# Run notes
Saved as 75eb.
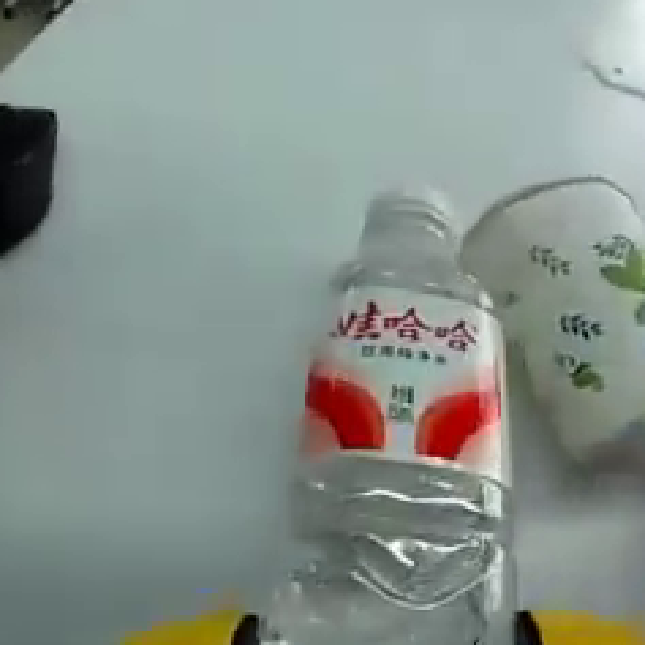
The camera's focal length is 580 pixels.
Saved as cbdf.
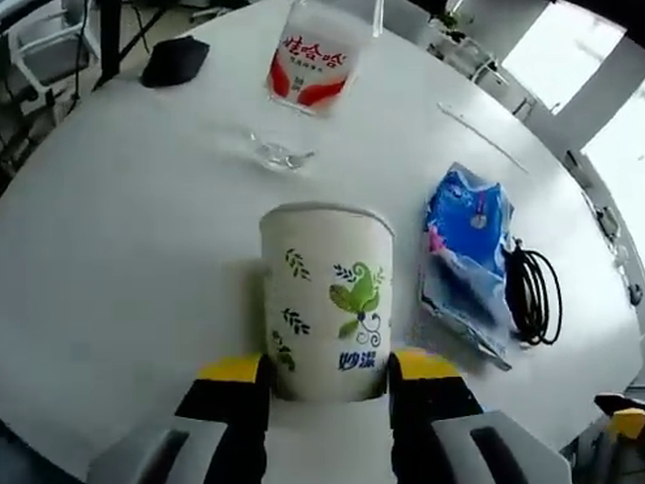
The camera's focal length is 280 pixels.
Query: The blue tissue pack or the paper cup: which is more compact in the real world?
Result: the paper cup
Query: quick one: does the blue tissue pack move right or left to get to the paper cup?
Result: left
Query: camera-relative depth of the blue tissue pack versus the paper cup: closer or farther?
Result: farther
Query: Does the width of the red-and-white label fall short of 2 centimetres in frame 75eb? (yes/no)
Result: no
